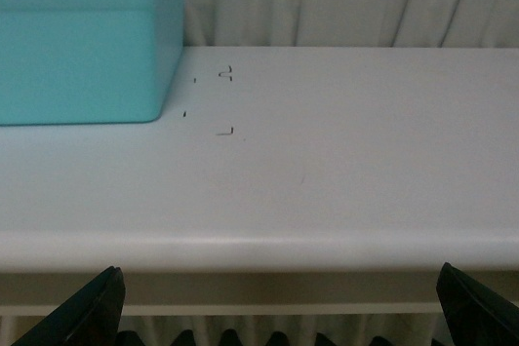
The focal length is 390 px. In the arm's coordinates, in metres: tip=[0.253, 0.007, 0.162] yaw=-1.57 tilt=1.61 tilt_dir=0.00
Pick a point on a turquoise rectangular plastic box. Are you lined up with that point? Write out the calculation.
Turquoise rectangular plastic box: at (46, 46)
Going straight down, the gripper lands: below the image
Error right in the image ≈ -0.165 m
Error up in the image ≈ 0.252 m
Image right, in the arm's axes = (cos(yaw), sin(yaw)) = (cos(-1.57), sin(-1.57)) = (0.001, -1.000)
Image up, in the arm's axes = (-sin(yaw), cos(yaw)) = (1.000, 0.001)
Move = error right * image right + error up * image up = -0.165 * (0.001, -1.000) + 0.252 * (1.000, 0.001) = (0.252, 0.165) m
New position = tip + move = (0.253, 0.007) + (0.252, 0.165) = (0.505, 0.172) m
Distance to move = sqrt(0.252^2 + 0.165^2) = 0.301 m
Lined up (within 0.02 m)? 0.301 >= 0.02, so no
